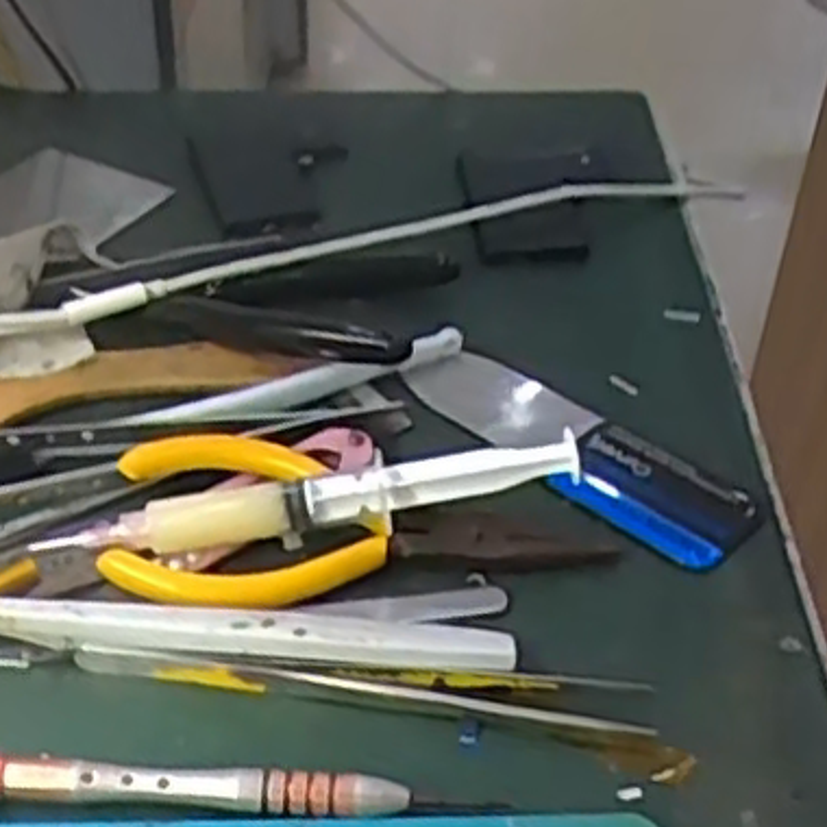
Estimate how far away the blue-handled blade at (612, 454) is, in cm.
35.3
